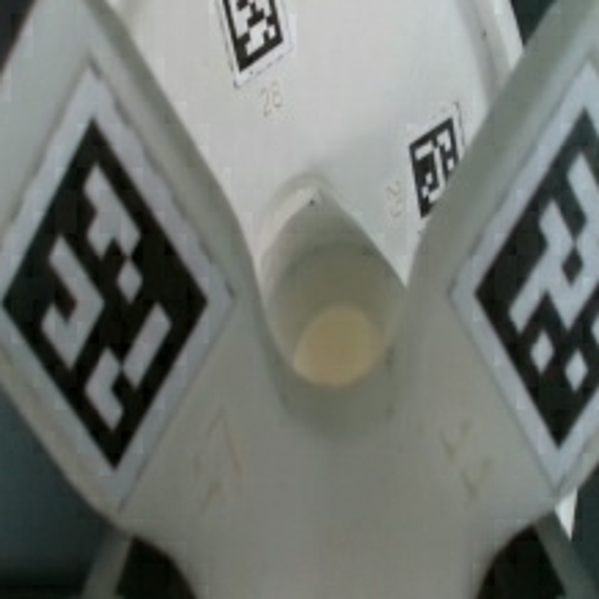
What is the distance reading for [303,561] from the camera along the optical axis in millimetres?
65

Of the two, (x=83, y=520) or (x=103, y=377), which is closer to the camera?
(x=103, y=377)

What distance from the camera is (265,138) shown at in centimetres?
18.7

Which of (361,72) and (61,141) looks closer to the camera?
(61,141)

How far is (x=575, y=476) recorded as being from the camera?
0.06 metres

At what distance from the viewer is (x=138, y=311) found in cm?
5.4

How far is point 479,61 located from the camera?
0.19 m

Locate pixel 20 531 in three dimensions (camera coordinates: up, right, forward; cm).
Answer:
(-6.3, -13.4, 21.0)

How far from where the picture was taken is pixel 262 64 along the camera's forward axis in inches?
7.21

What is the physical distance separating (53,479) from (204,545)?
180mm

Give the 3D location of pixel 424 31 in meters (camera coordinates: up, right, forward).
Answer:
(0.065, 0.054, 0.186)

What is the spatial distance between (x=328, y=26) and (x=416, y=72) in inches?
1.58

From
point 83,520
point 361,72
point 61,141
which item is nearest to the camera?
point 61,141

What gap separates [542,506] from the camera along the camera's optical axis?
6.2 centimetres

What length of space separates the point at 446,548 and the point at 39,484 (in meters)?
0.21

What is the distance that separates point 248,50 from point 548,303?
0.490 feet

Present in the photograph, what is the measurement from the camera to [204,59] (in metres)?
0.18

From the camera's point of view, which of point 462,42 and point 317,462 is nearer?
point 317,462

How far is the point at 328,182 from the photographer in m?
0.19

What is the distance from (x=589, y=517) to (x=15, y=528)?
0.949 feet

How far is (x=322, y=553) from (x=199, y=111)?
14.4cm

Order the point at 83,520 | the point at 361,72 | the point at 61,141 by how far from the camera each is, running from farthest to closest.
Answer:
the point at 83,520, the point at 361,72, the point at 61,141

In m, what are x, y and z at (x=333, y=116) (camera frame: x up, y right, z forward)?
(0.045, 0.015, 0.188)
